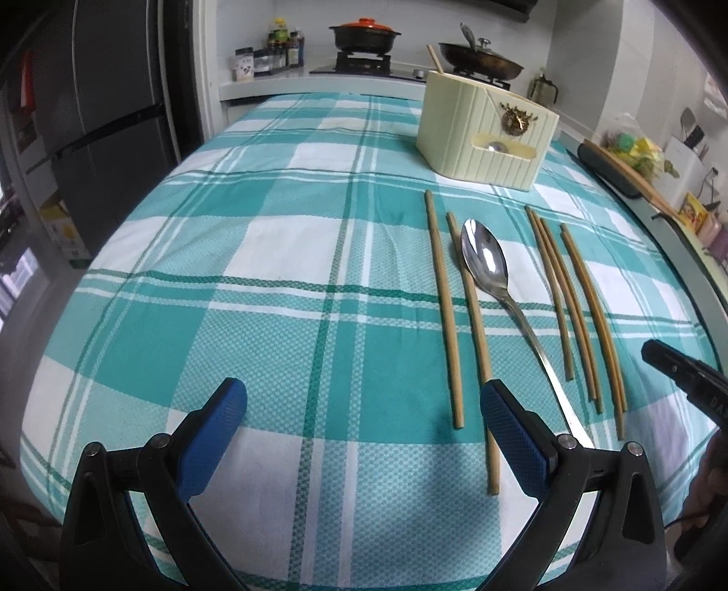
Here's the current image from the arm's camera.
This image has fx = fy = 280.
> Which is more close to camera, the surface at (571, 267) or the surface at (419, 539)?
the surface at (419, 539)
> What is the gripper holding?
Nothing, it's open and empty
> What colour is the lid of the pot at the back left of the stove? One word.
Orange
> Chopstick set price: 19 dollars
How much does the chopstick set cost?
19 dollars
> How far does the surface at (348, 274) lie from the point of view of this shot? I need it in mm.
190 millimetres
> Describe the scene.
A table covered with a checked cloth stands in a kitchen, with wooden chopsticks and a metal spoon laid out near a cream holder. Behind it, pots sit on a stove beside some jars and bottles. An open gripper reaches in from the bottom of the view.
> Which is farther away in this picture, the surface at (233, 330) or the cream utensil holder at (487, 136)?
the cream utensil holder at (487, 136)
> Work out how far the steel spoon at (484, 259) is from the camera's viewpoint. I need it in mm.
189 millimetres
